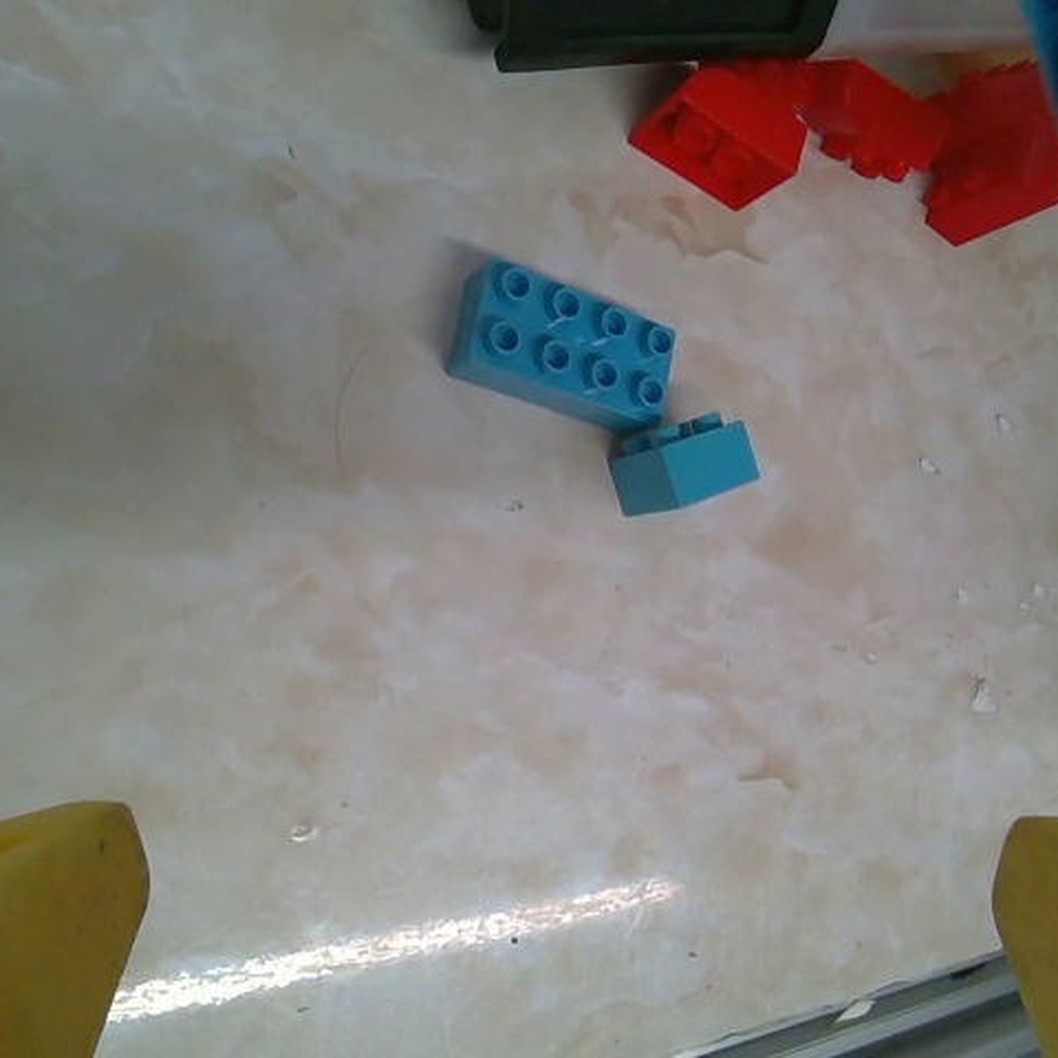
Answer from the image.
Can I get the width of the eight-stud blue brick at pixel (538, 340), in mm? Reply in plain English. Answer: The eight-stud blue brick at pixel (538, 340) is roughly 34 millimeters across.
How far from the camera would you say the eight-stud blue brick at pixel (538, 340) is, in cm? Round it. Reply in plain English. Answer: In this image, the depth of the eight-stud blue brick at pixel (538, 340) is roughly 25 centimeters.
